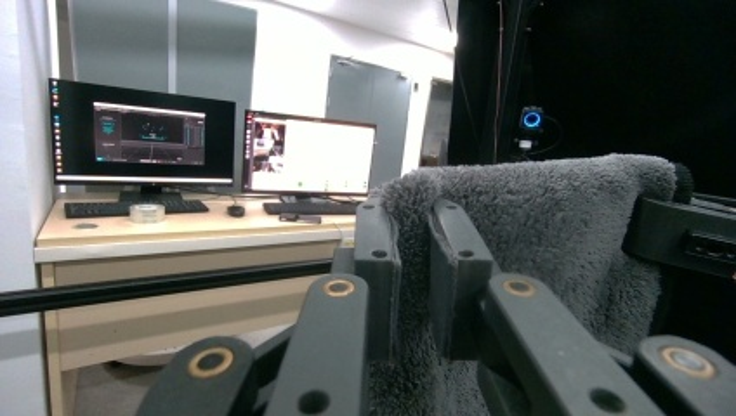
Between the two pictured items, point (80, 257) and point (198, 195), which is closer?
point (80, 257)

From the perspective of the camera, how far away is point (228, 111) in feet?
5.12

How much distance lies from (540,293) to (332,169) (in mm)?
1762

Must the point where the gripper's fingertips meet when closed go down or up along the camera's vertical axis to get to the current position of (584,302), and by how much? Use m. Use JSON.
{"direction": "down", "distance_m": 0.033}

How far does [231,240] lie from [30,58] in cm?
75.7

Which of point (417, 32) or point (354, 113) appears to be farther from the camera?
point (354, 113)

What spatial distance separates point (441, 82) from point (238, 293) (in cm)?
545.9

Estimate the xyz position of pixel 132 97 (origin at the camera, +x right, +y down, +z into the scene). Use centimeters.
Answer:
(-86.7, -40.7, 137.5)

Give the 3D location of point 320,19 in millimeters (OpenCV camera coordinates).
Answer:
(-559, -2182, 4340)

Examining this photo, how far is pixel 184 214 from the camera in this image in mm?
1370

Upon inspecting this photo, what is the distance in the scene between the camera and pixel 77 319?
110.5 centimetres

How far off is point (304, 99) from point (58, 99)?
3.37 meters

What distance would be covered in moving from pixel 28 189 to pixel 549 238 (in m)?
1.26

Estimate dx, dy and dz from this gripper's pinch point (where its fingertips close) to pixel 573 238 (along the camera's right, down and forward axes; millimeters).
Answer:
(75, 5, 41)

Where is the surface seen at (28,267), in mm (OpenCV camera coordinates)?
(-898, 158, 988)

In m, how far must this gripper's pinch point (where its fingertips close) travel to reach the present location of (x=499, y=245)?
0.06

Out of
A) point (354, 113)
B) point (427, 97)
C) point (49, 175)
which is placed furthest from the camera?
point (427, 97)

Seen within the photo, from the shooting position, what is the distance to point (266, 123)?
1.62 m

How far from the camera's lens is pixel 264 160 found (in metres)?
1.66

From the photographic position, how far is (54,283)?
3.417ft

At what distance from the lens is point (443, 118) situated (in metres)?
6.19

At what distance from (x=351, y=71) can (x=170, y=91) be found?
3500 millimetres

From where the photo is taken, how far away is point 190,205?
144.0cm

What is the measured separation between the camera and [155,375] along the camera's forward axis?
62.57 inches

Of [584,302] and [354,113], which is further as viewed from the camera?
[354,113]

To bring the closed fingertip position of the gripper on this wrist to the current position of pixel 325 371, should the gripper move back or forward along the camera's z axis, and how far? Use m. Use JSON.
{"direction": "back", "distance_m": 0.064}

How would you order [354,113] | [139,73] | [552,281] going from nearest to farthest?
[552,281] → [139,73] → [354,113]
